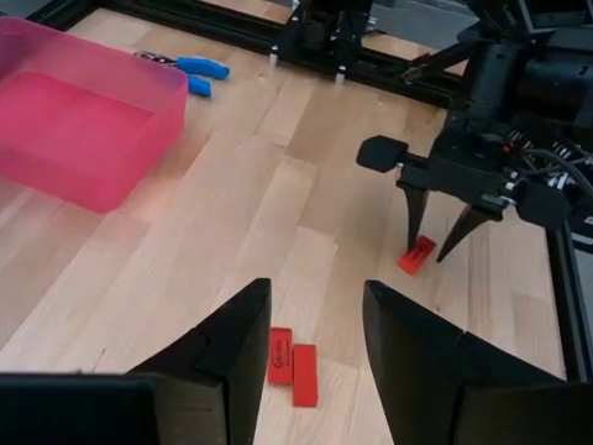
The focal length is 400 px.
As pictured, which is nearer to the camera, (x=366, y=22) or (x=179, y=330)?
(x=179, y=330)

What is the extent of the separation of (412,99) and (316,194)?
0.884 ft

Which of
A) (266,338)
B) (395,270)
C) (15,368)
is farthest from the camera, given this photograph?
(395,270)

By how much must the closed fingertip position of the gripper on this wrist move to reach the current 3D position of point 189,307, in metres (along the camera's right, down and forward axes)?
(-0.101, 0.056, 0.245)

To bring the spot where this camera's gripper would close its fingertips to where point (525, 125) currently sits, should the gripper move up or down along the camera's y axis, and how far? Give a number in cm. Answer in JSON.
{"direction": "up", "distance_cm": 9.8}

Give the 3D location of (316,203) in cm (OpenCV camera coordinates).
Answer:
(2.3, -2.2, 46.0)

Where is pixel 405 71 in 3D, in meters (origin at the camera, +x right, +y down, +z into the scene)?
(0.164, -0.228, 0.612)

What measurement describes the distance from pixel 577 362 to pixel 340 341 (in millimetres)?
226

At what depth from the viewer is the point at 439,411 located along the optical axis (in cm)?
6.6

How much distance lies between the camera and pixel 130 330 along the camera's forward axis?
1.091 feet

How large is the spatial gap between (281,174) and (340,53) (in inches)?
10.37

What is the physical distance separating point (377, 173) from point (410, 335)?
446mm

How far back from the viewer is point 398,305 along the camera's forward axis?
0.288 feet

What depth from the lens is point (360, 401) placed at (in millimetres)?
331

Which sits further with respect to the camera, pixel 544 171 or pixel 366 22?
pixel 366 22

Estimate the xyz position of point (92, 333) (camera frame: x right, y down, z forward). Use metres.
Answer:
(-0.172, 0.093, 0.325)

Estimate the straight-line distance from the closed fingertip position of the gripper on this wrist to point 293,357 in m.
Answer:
0.248

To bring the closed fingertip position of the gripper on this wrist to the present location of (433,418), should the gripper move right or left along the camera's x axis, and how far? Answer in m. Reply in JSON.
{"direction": "right", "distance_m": 0.018}

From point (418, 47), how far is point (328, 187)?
16.22 inches

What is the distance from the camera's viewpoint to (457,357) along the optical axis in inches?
2.58

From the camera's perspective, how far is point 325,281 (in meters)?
0.397

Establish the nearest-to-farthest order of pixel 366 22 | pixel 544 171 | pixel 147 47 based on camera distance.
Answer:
pixel 544 171 → pixel 147 47 → pixel 366 22

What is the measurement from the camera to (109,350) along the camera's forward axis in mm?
319

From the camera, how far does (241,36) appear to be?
2.075 ft

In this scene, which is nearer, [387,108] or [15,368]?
[15,368]

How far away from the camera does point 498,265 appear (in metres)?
0.447

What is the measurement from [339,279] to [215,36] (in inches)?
18.15
